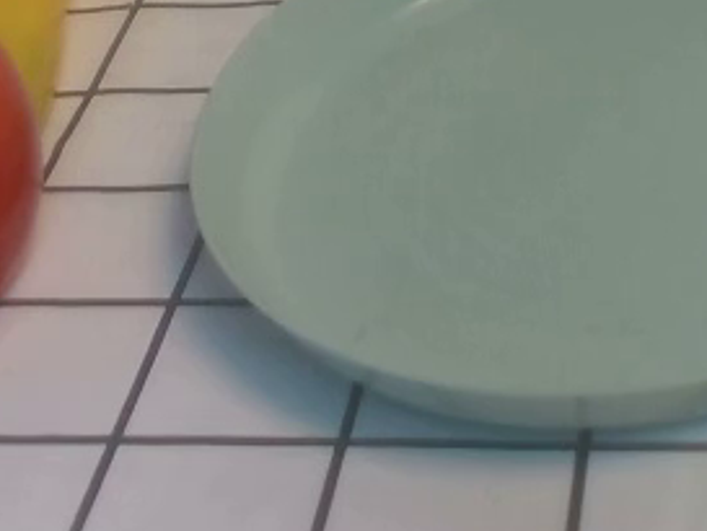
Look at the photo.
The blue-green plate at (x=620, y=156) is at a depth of 36 centimetres.
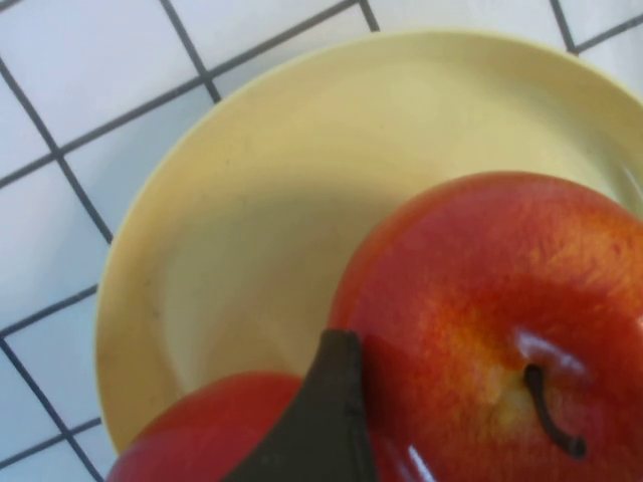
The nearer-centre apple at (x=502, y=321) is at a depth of 10 centimetres.
